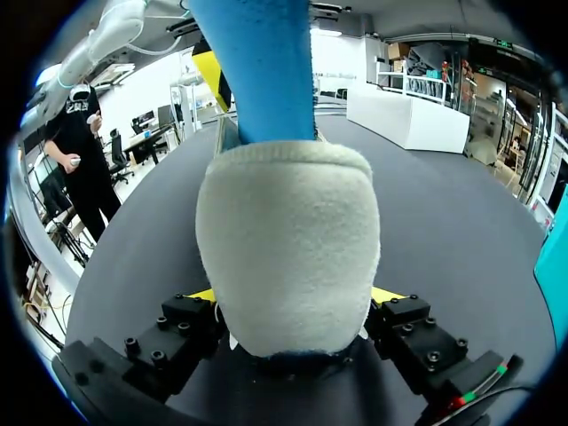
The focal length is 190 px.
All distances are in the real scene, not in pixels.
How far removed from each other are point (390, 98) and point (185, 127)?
6.529ft

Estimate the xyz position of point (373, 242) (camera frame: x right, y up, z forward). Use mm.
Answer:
(25, -8, 57)

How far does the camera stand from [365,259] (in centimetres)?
5.7

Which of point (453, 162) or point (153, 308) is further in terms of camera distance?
point (453, 162)

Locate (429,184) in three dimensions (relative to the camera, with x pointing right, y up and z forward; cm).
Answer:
(23.4, 6.0, 26.4)

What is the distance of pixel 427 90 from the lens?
6.994 feet

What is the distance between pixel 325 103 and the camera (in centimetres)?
125.3

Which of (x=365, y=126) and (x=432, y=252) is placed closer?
(x=432, y=252)

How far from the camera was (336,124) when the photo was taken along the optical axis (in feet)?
1.896

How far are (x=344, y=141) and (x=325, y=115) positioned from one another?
0.412m

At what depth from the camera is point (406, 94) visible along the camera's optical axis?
2.726m

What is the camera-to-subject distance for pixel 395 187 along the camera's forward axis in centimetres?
25.5

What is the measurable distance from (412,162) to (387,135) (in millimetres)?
163

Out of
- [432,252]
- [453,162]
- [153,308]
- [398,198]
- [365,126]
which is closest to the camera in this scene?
[153,308]

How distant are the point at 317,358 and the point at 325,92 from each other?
160.01 inches

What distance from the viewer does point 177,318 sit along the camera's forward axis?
6.2 centimetres

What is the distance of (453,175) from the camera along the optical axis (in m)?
0.298

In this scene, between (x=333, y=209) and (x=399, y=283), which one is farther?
(x=399, y=283)

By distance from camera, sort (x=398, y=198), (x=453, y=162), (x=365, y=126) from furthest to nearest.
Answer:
(x=365, y=126), (x=453, y=162), (x=398, y=198)

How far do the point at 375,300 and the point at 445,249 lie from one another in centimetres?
14.6

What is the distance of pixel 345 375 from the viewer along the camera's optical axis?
8.7 centimetres

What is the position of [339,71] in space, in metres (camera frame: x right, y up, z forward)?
(0.909, 3.177, 3.031)

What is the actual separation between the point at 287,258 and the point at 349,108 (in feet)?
2.456
